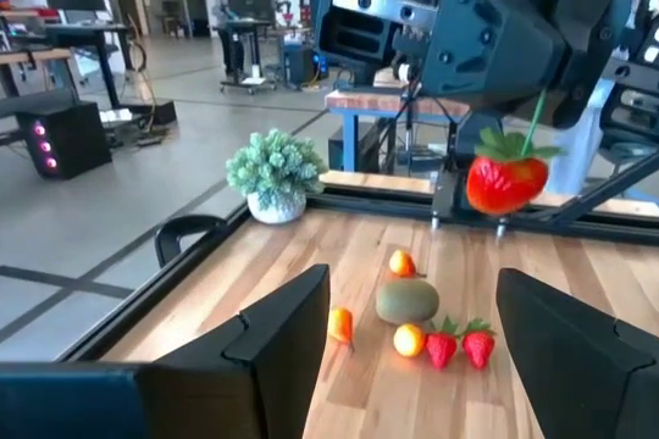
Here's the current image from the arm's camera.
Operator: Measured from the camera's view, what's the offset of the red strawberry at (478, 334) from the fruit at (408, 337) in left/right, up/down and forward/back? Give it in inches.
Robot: 2.9 in to the right, 0.1 in up and 0.1 in forward
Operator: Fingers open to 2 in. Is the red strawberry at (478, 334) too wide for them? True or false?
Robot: false
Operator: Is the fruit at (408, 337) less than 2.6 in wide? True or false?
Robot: true
